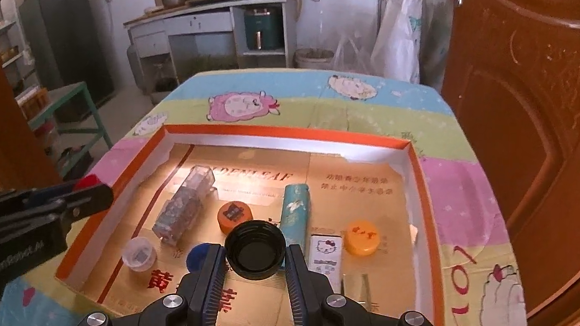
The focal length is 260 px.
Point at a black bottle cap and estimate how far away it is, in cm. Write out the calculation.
Position in the image: (256, 245)
Edge pixels: (249, 220), (262, 279)
Size in the image = √((262 − 249)² + (279 − 220)²) = 60 px
Real size ≈ 3.0 cm
Distance = focal length × real size / size in the image = 260 × 3.0 / 60 = 13.0 cm
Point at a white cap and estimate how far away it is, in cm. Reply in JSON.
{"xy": [139, 256], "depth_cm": 19.9}
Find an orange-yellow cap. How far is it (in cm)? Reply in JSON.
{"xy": [362, 239], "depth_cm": 18.6}
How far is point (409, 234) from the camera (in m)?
0.20
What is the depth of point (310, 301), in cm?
7.6
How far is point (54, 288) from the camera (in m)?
0.19
